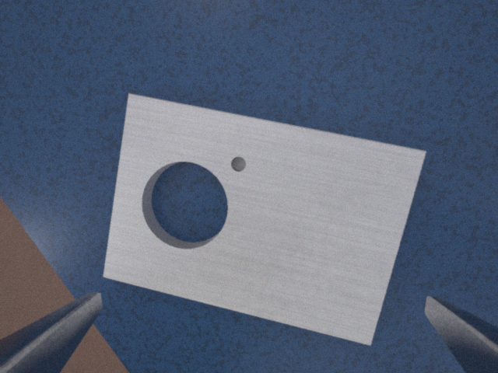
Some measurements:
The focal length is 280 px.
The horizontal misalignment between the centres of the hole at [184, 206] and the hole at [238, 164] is 3.5 centimetres.
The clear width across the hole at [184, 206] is 4.5 centimetres.
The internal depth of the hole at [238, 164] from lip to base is 0.8 centimetres.
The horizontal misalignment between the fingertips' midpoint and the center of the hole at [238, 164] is 4.5 centimetres.
